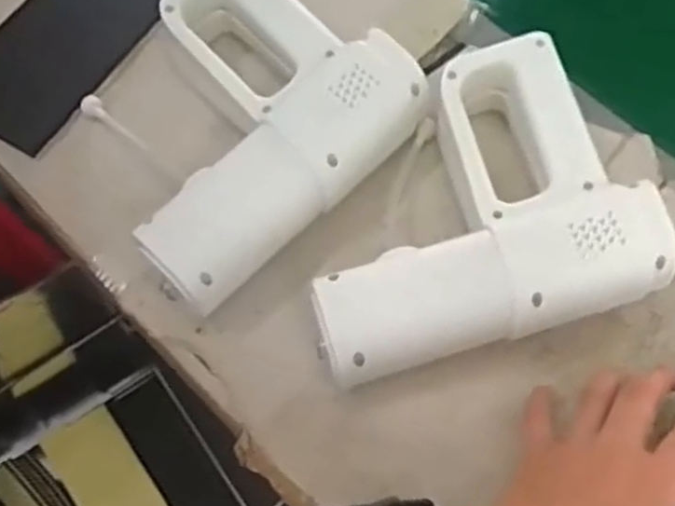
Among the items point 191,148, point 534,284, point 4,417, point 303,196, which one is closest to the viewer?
point 534,284

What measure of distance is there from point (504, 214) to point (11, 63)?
1.187 feet

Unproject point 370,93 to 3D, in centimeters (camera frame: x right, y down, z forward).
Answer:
(2.1, -10.1, 46.8)

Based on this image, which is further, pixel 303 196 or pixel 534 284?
pixel 303 196

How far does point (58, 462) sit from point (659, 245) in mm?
935

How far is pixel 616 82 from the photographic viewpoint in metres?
0.843

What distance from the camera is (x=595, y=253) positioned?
409 mm

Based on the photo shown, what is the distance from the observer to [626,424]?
1.216 feet

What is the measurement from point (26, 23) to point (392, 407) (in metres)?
0.393

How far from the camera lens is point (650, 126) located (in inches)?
33.64

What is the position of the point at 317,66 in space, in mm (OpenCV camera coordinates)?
(-13, -123, 489)

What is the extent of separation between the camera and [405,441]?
0.437 meters

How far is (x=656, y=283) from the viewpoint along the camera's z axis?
16.58 inches

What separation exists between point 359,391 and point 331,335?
0.056m

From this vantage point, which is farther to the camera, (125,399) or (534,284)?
(125,399)

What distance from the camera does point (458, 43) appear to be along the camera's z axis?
55.6cm

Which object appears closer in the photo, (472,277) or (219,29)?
(472,277)

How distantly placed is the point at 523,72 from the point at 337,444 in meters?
0.264

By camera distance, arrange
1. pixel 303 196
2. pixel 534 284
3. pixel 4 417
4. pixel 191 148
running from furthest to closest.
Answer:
pixel 4 417
pixel 191 148
pixel 303 196
pixel 534 284

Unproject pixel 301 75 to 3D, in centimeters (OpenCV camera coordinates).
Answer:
(-2.4, -11.7, 49.2)

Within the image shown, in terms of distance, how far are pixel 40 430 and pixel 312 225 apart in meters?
0.886

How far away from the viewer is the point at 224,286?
0.442m

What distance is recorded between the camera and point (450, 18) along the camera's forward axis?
22.13 inches
